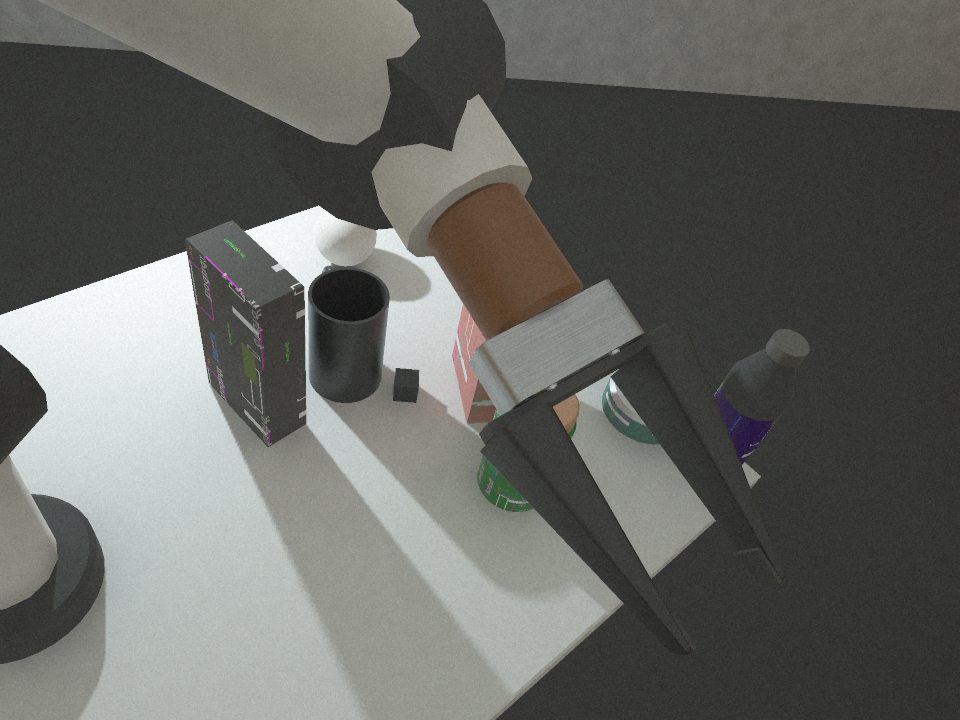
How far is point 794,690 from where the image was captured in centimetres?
147.5

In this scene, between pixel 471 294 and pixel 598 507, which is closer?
pixel 598 507

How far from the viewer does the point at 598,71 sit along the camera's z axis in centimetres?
298.2

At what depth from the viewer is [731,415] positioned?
2.070ft

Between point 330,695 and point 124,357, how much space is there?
1.193 feet

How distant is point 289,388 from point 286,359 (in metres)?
0.038

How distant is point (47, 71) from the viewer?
2.441 meters

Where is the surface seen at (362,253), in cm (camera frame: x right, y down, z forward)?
(-12.4, -11.3, 77.8)

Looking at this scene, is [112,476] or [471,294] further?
[112,476]

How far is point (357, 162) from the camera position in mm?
328

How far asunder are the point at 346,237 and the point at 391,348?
0.126 metres

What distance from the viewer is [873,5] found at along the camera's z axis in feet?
9.734

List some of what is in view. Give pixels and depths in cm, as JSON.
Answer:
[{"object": "bottle", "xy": [760, 390], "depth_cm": 60.4}, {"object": "cube", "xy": [406, 385], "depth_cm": 68.4}]

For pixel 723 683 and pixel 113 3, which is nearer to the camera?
pixel 113 3

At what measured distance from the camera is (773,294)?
2.305 m

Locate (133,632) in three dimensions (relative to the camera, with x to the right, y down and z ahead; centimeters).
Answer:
(-24.7, 19.4, 52.4)

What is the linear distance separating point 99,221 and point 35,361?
1.552 metres

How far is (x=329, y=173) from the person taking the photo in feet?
1.104
